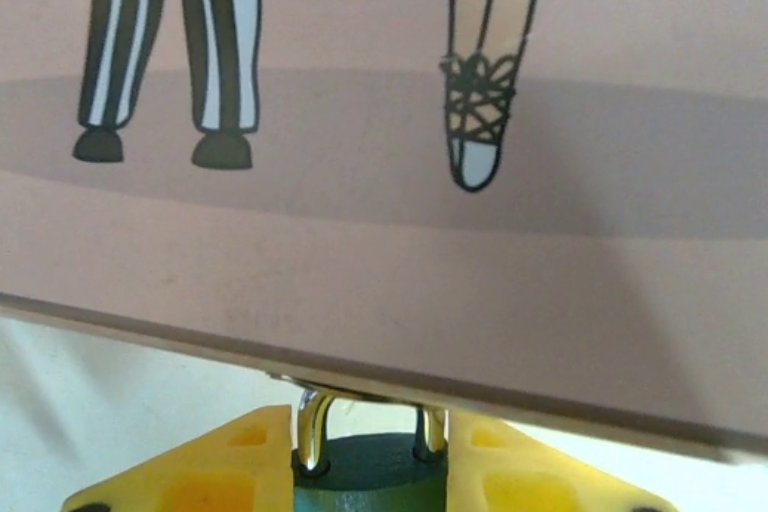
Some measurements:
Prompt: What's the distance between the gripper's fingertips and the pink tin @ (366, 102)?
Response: Approximately 2.6 in

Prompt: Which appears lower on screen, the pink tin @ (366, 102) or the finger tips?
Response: The finger tips

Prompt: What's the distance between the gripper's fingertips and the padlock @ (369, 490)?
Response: Approximately 1.0 in

